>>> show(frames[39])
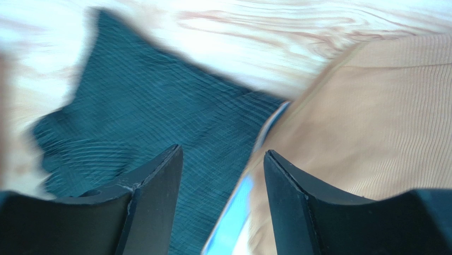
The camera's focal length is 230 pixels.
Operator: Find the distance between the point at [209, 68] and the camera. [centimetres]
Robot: 22.7 cm
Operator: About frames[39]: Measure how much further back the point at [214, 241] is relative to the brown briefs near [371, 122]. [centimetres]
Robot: 6.3 cm
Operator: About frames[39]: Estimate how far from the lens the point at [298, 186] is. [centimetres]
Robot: 8.2 cm
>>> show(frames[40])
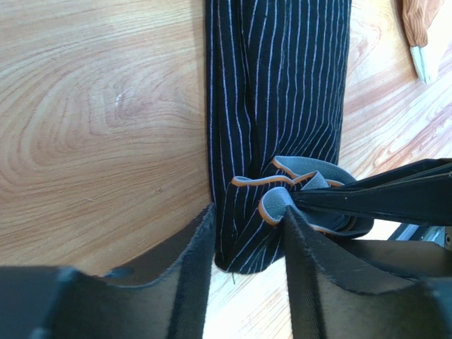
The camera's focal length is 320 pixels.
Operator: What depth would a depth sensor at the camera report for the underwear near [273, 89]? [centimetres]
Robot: 16.2 cm
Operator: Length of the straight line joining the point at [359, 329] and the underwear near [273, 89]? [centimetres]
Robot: 13.0 cm
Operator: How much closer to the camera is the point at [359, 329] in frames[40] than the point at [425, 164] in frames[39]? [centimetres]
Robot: 12.6 cm
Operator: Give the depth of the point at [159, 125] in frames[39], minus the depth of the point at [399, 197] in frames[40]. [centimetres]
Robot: 13.4 cm
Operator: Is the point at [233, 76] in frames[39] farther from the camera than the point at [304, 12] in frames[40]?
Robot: Yes
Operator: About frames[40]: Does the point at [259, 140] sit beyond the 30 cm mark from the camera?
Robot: No
